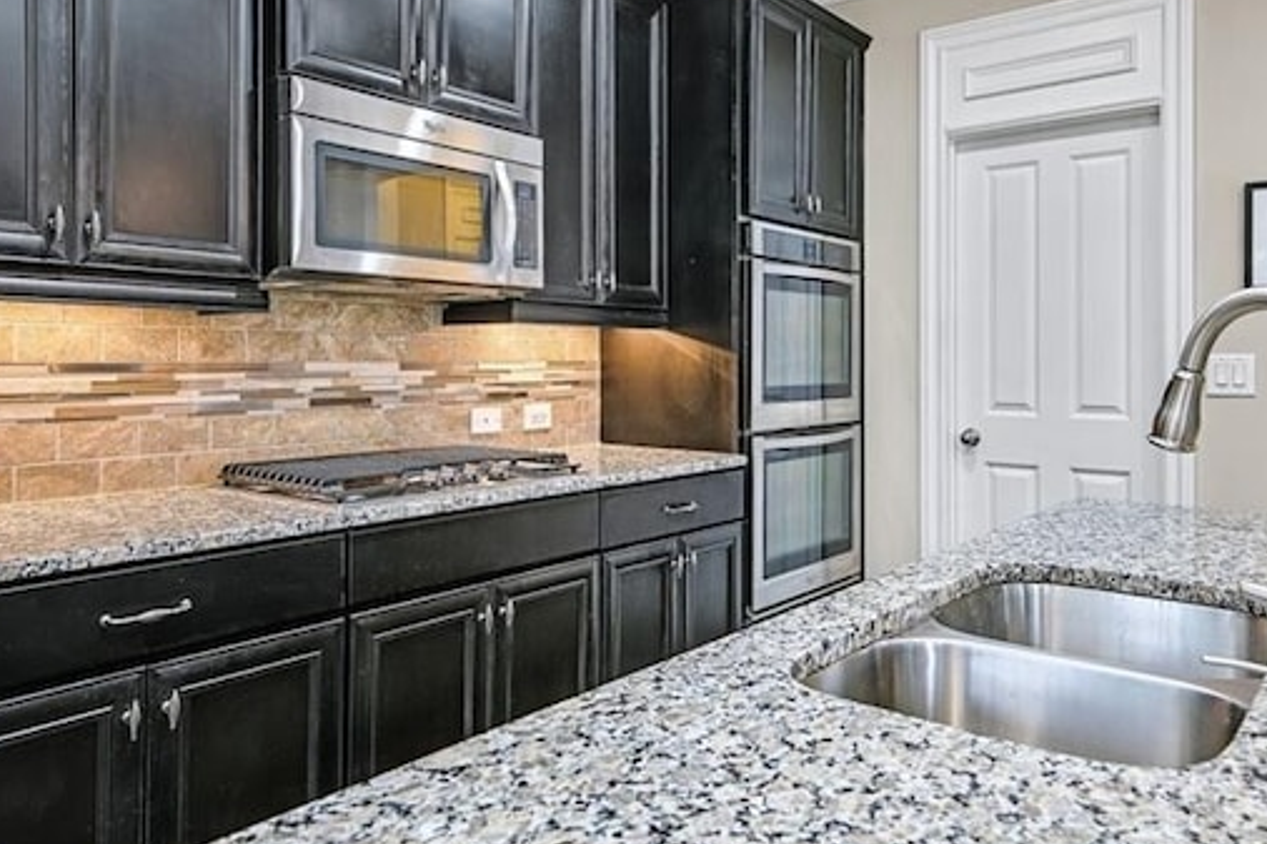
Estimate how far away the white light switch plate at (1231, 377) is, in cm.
312.5
